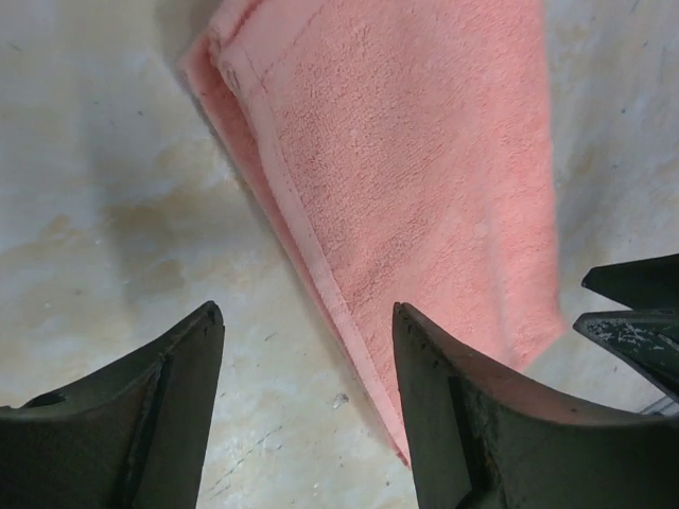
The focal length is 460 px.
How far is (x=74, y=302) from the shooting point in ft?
0.456

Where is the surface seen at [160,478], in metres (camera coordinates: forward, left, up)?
(0.082, 0.033, -0.042)

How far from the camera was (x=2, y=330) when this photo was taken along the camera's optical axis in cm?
13.0

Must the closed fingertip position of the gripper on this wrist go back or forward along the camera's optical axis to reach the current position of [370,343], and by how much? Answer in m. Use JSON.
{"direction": "forward", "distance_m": 0.059}

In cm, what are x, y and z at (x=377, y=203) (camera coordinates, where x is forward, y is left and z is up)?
(18.4, -1.5, 2.1)

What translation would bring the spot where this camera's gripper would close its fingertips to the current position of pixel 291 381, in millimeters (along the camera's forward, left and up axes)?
(56, 11, -38)

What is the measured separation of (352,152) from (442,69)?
0.164 feet

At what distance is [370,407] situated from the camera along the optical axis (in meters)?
0.245

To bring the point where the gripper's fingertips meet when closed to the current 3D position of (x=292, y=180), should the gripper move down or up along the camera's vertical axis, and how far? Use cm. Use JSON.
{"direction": "up", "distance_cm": 4.5}

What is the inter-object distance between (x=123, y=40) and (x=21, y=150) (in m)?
0.041

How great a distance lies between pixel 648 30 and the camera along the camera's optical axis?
0.265 meters

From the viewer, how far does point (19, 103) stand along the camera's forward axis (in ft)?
0.374

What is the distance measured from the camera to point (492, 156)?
0.213 m

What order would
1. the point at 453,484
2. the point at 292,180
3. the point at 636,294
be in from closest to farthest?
1. the point at 453,484
2. the point at 292,180
3. the point at 636,294

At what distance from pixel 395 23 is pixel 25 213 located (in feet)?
0.441

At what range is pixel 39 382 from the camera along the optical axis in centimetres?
14.1

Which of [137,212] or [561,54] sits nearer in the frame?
[137,212]

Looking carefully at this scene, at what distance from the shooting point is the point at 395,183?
18.6cm

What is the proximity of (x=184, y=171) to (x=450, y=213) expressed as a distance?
0.119 meters

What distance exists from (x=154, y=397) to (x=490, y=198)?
0.604 feet

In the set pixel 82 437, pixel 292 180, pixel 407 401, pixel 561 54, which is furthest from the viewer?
pixel 561 54

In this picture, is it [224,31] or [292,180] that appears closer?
[224,31]

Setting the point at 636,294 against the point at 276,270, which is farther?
the point at 636,294

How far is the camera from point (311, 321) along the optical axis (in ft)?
0.653

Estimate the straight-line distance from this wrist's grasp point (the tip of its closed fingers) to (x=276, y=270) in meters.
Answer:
0.035

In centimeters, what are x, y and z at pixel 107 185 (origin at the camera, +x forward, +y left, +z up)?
(13.3, 7.0, 2.1)

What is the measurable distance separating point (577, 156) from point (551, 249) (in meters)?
0.055
